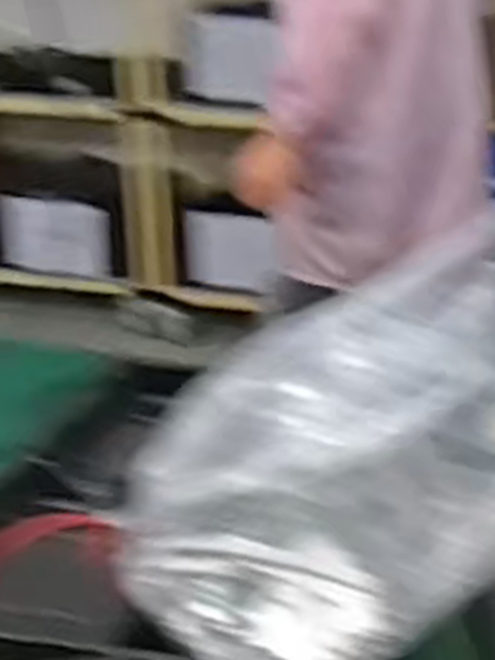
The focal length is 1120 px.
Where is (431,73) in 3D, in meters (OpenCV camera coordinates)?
(0.280, -0.384, 1.729)

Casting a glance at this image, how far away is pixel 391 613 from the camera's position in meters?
0.673

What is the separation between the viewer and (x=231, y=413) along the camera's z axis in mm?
670

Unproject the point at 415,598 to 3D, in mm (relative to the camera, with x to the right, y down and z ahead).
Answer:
(105, 168, 682)

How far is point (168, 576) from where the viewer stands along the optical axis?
72.0 cm

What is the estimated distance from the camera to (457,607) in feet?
2.214

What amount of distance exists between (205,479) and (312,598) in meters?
0.102

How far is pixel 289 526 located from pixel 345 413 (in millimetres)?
176

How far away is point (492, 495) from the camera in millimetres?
736

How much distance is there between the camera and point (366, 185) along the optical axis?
5.893 ft

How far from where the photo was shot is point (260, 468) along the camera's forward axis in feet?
2.162

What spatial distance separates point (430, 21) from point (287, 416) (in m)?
1.198

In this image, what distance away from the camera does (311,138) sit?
68.48 inches

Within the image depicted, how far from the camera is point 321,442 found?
632mm

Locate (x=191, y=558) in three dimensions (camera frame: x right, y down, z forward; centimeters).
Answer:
(-3.7, 15.0, 73.0)
